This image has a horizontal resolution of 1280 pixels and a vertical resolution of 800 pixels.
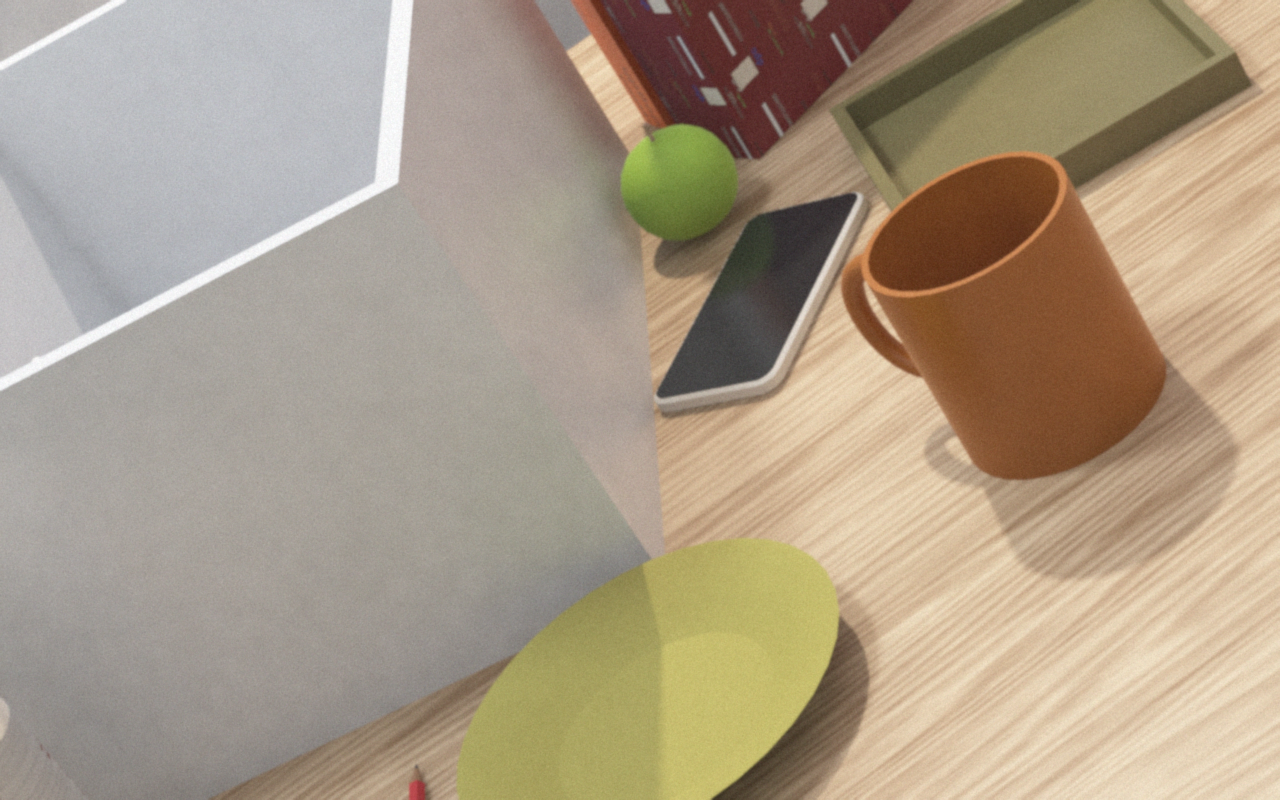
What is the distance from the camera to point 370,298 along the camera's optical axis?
3.748 feet

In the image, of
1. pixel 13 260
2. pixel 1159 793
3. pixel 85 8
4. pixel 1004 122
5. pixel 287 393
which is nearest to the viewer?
pixel 1159 793

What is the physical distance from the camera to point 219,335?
1.149 metres

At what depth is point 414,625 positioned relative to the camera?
122.7cm

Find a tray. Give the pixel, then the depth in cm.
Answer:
(1041, 90), 138.3 cm

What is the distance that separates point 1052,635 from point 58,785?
41.2 cm

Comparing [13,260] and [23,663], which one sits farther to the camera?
[13,260]

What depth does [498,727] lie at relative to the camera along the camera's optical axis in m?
1.167

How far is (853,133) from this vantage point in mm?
1411

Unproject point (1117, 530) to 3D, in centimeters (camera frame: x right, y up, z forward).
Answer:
(18.2, -5.0, 108.8)

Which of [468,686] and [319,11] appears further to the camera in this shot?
[319,11]

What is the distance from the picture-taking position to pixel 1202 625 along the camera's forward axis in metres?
1.020

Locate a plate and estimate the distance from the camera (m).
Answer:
(658, 680), 1.158 m

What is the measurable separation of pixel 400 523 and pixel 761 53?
1.306 feet

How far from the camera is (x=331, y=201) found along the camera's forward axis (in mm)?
1555

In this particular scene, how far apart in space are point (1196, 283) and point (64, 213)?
657 mm

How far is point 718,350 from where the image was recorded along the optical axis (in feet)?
4.379

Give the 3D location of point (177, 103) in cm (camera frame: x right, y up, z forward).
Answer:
(-24.7, 15.8, 152.1)

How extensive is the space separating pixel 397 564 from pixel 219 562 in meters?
0.075
